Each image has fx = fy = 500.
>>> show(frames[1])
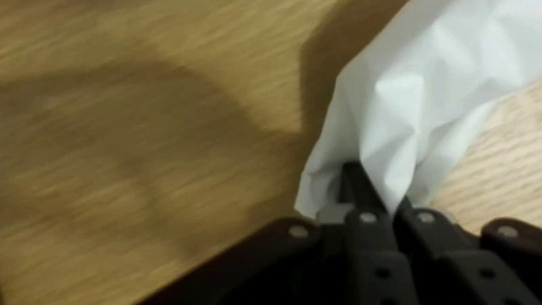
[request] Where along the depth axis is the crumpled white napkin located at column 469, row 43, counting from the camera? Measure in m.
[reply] 0.127 m
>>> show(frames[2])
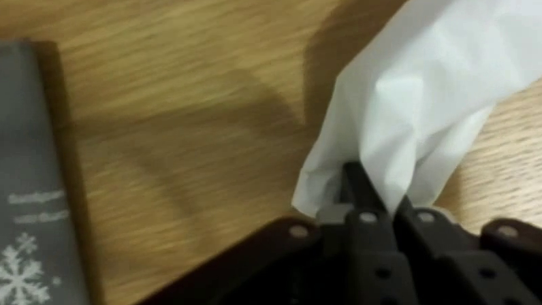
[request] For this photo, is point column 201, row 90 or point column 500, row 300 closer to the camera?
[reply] point column 500, row 300
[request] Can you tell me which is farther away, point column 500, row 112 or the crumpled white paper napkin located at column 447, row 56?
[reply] point column 500, row 112
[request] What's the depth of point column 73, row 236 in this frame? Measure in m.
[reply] 0.169 m
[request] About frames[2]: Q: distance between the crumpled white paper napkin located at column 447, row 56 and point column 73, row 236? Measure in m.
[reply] 0.130 m
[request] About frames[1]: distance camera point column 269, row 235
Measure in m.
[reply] 0.119 m
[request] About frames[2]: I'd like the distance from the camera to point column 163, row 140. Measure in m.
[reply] 0.177 m
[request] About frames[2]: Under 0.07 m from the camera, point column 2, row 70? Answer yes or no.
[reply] no
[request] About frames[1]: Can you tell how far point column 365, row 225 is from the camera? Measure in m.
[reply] 0.123 m
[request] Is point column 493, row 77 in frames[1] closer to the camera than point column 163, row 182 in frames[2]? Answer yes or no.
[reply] yes
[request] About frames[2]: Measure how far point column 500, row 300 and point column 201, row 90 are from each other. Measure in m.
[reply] 0.116 m
